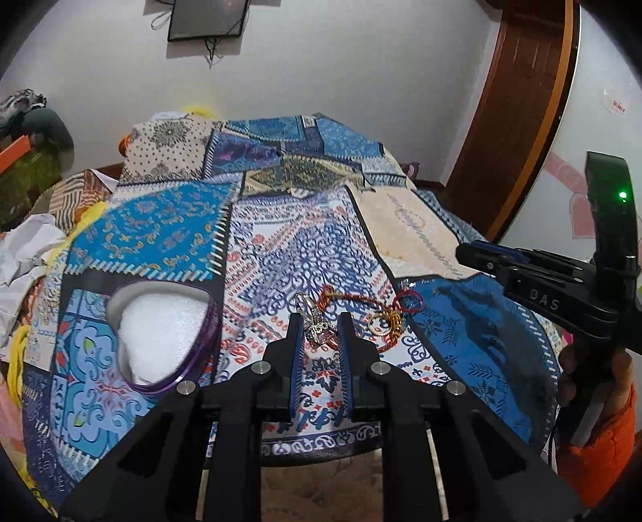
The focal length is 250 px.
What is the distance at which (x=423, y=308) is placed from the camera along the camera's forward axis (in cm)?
19.8

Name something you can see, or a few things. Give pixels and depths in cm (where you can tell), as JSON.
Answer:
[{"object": "silver ring", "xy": [311, 321]}, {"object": "patchwork bedspread", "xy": [168, 237], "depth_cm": 25.4}, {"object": "heart-shaped box", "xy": [160, 333], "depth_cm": 15.5}]

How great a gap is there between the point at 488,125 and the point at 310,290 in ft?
6.862

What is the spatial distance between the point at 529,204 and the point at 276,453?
1338mm

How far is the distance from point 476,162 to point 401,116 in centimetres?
72.4

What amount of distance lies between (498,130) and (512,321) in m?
1.903

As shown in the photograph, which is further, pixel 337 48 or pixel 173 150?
pixel 337 48

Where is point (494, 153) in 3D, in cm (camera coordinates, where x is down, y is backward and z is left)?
(-79.6, -139.5, -129.9)

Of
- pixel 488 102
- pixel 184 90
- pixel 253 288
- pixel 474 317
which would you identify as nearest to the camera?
pixel 474 317

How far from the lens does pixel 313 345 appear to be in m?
0.161

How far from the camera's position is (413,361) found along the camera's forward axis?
0.149m

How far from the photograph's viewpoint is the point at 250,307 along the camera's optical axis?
0.205 metres

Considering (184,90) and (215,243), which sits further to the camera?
(184,90)

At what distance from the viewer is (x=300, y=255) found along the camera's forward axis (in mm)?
224

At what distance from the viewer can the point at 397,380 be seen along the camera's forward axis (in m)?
0.071

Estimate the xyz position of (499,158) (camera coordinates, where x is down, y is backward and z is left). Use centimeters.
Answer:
(-74.1, -135.2, -130.1)

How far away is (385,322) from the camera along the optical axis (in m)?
0.183

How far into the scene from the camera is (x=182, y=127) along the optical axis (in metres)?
0.477
